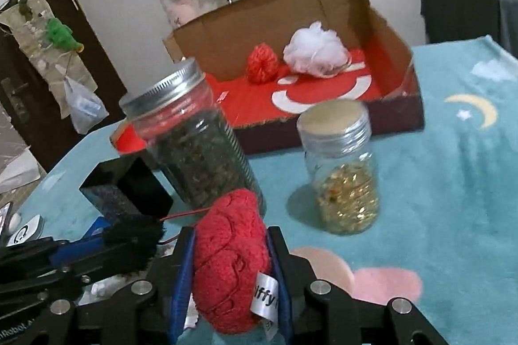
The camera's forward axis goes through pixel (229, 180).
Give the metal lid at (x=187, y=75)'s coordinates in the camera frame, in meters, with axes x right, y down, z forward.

(-0.023, -0.051, 0.148)

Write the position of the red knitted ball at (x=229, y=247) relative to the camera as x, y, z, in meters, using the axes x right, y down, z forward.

(0.001, 0.032, 0.102)

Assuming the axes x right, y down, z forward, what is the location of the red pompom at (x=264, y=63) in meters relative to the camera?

(0.055, -0.157, 0.399)

